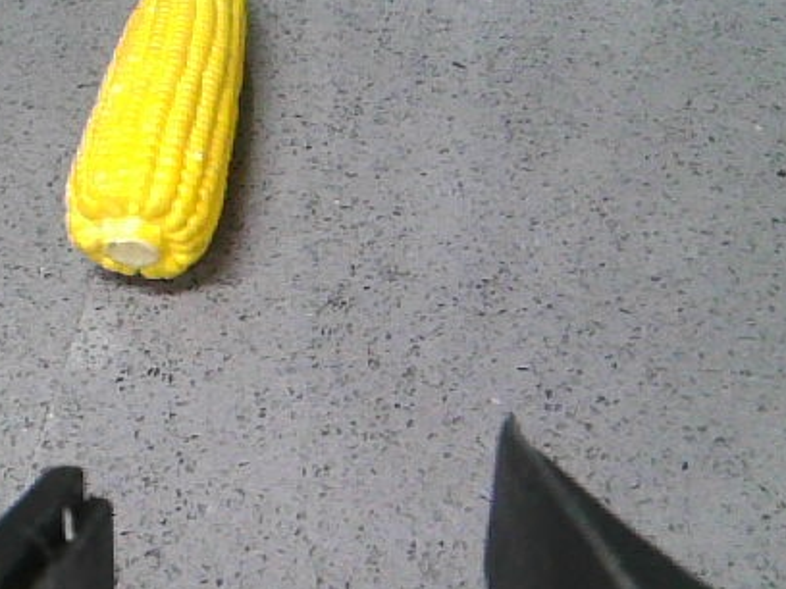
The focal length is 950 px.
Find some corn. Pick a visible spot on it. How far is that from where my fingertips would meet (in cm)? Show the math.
Where the fingertips would meet: at (299, 530), depth ≈ 11.7 cm
Corn: at (147, 185), depth ≈ 29.7 cm
Forward = object depth - fingertip depth = 29.7 - 11.7 = 18.0 cm
Right of the fingertips ≈ -4.3 cm
Down from the fingertips ≈ -5.8 cm
Total distance = sqrt(forward^2 + right^2 + down^2) = sqrt(18.0^2 + (-4.3)^2 + (-5.8)^2) = 19.4 cm
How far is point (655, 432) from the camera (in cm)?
28.1
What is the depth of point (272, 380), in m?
0.299
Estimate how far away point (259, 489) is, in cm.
27.5
